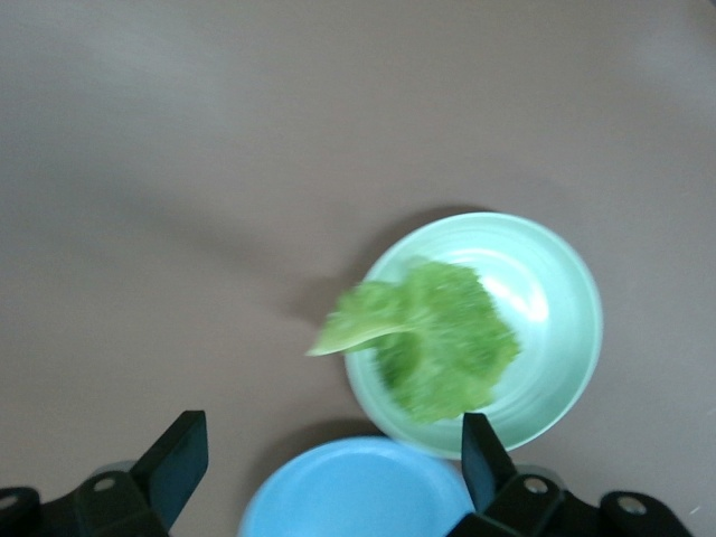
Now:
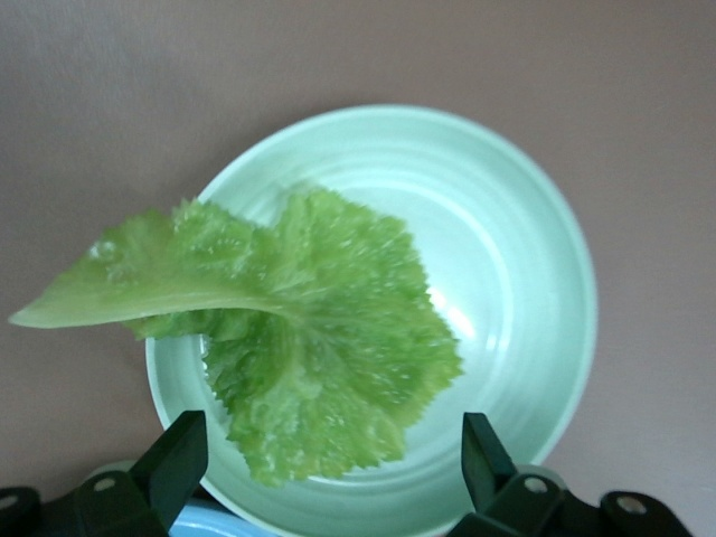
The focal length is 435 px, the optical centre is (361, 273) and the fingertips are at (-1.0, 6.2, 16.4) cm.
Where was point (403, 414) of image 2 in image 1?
[487, 379]
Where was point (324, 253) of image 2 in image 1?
[433, 294]
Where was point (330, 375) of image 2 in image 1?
[443, 361]
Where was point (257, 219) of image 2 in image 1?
[395, 281]
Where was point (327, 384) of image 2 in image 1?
[442, 367]
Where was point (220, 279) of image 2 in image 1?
[382, 318]
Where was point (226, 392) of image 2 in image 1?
[389, 375]
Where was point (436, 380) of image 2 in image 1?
[504, 358]
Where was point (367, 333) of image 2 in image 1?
[461, 336]
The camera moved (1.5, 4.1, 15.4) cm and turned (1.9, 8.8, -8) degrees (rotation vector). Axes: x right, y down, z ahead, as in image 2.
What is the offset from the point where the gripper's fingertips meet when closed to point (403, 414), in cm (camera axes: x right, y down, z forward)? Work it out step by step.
Match in image 1: (487, 379)
Lens distortion: small
Corrected for the turn = (487, 379) rotated by (-1.9, -8.8, 8) degrees = (402, 403)
Disparity in y = 403 − 414 = -11 px
Pixels from centre = 403 − 273 = 130 px
Depth = (focal length × move down − pixels from centre × move ahead) ÷ disparity = (435 × 4.1 − 130 × 15.4) ÷ (-11) = (1783.5 − 2002) ÷ (-11) = -218.5 ÷ (-11) = 19.9 cm
Right of the camera = (x − centre x) × depth ÷ focal length = (403 − 361) × 19.9 ÷ 435 = 1.9 cm
Down from the camera = (y − centre y) × depth ÷ focal length = (414 − 273) × 19.9 ÷ 435 = 6.5 cm
Offset = (right, down, depth) − fingertips = (1.9, 6.5, 19.9) − (-1.0, 6.2, 16.4) = (2.9, 0.3, 3.5) cm
Would the fingertips close on that exact spot? no
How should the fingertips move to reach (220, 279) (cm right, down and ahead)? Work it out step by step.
Match in image 1: (382, 318)
Lens distortion: small
Corrected for the turn = (382, 318) rotated by (-1.9, -8.8, 8) degrees = (308, 331)
Disparity in x = 308 − 220 = 88 px
Pixels from centre = 308 − 361 = -53 px
Depth = (focal length × move right − pixels from centre × move ahead) ÷ disparity = (435 × 1.5 − (-53) × 15.4) ÷ 88 = (652.5 − (-816.2)) ÷ 88 = 1468.7 ÷ 88 = 16.7 cm
Right of the camera = (x − centre x) × depth ÷ focal length = (220 − 361) × 16.7 ÷ 435 = -5.4 cm
Down from the camera = (y − centre y) × depth ÷ focal length = (279 − 273) × 16.7 ÷ 435 = 0.2 cm
Offset = (right, down, depth) − fingertips = (-5.4, 0.2, 16.7) − (-1.0, 6.2, 16.4) = (-4.4, -6.0, 0.3) cm
Would the fingertips close on that exact spot? no
